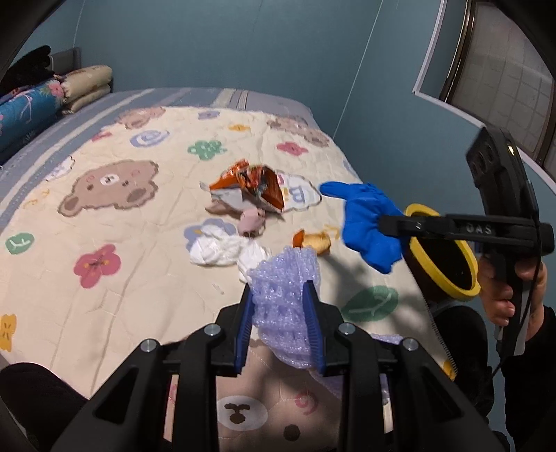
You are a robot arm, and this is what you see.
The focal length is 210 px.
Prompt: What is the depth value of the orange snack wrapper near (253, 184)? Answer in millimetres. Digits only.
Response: 313

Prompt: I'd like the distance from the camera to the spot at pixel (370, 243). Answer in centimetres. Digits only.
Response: 17.7

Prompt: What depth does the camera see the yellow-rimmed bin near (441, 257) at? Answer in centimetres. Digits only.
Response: 47.1

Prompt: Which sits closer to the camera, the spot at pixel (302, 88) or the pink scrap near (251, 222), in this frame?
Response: pink scrap near (251, 222)

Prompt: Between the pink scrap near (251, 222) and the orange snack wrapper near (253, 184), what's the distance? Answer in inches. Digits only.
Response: 2.3

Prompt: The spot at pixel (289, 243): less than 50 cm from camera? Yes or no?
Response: Yes

